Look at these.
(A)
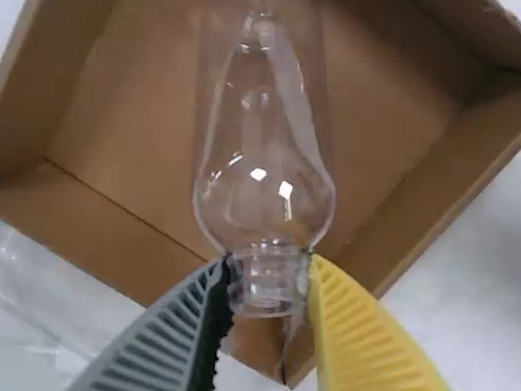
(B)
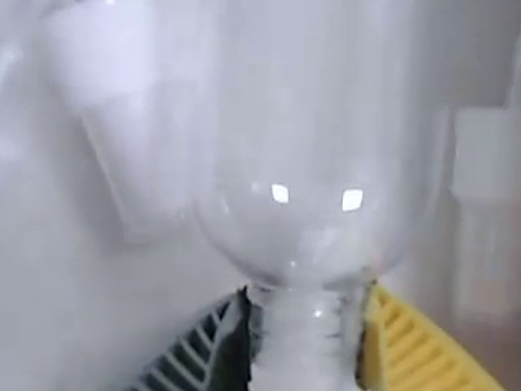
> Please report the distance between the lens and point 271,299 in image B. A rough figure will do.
~124 millimetres
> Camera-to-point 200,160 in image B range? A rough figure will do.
~143 millimetres
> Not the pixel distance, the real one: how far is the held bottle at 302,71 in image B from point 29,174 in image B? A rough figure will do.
~60 millimetres
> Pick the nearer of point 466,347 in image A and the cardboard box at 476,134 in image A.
the cardboard box at 476,134 in image A
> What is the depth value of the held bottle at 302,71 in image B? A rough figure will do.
~143 millimetres
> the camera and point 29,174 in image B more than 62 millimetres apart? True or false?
true
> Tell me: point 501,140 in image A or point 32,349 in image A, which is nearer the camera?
point 501,140 in image A
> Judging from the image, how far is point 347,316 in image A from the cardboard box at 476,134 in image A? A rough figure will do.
~105 millimetres
